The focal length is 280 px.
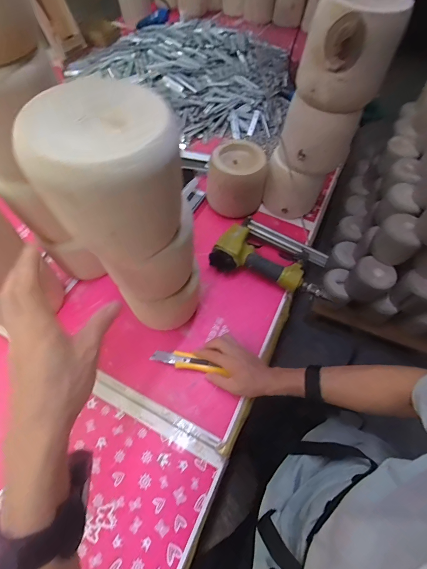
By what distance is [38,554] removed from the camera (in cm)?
18.7

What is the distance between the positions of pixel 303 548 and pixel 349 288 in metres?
0.88

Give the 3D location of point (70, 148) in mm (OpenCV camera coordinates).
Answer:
(-108, -103, 210)

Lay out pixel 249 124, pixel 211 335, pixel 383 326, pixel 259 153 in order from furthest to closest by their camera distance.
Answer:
pixel 383 326 → pixel 249 124 → pixel 259 153 → pixel 211 335

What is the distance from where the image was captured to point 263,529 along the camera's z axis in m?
0.38

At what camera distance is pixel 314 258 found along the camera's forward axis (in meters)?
0.63

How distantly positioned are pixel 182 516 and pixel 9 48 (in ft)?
1.99

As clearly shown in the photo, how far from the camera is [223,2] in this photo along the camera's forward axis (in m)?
1.41

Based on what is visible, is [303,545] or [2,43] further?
[303,545]

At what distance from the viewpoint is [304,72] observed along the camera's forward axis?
47.5 centimetres

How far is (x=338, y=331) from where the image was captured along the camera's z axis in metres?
1.15

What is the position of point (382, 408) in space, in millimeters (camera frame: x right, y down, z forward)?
(243, 179, 400)

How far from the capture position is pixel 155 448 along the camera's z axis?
1.468 ft

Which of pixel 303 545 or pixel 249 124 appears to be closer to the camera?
pixel 303 545

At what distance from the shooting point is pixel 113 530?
0.40 metres

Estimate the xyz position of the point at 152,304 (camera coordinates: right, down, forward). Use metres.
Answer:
(-0.097, 0.032, 0.441)

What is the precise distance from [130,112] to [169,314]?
31.8 centimetres

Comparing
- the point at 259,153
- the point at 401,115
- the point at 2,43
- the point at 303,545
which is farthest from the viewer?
the point at 401,115

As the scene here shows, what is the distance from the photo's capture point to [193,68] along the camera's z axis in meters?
0.94

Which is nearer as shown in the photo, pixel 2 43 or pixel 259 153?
pixel 2 43

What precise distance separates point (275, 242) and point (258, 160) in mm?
189

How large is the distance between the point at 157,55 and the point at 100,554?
4.291ft

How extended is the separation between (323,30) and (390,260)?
0.82 metres
